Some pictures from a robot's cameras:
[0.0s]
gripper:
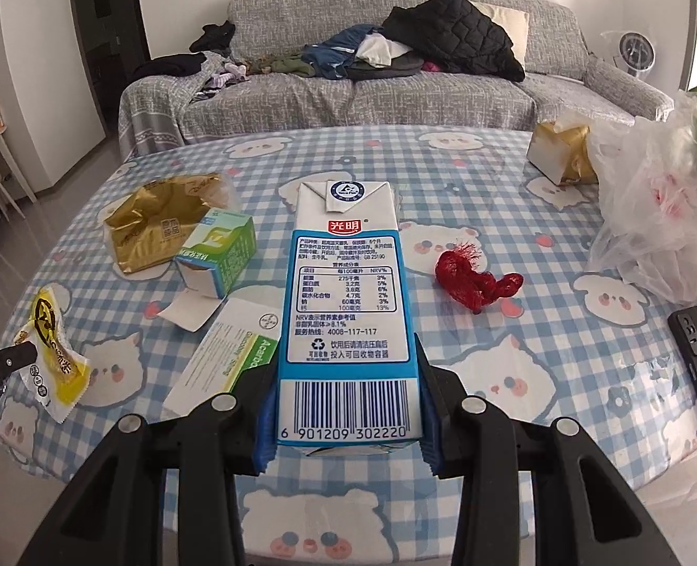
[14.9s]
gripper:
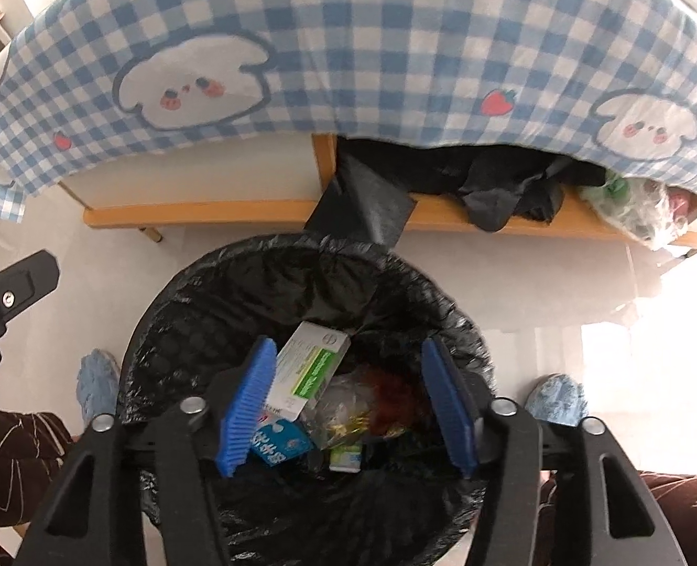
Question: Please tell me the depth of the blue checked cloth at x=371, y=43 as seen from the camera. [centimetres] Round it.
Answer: 13

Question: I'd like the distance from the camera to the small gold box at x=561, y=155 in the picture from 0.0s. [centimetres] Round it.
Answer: 36

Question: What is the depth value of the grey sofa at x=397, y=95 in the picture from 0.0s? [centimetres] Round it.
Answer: 90

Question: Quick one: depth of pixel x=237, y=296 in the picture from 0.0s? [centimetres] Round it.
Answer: 29

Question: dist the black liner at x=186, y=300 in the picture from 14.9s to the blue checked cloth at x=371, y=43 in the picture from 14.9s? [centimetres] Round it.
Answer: 22

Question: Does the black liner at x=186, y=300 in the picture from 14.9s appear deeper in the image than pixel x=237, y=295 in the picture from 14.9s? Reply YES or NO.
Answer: NO

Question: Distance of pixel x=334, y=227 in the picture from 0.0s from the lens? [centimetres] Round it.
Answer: 12

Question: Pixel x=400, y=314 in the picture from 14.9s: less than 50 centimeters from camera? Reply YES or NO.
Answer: YES

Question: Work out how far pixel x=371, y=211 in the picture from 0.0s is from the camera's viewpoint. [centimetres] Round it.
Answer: 13

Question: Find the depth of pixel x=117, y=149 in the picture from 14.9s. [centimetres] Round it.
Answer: 21

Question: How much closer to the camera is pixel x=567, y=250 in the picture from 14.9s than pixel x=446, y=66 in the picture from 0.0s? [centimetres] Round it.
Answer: 51

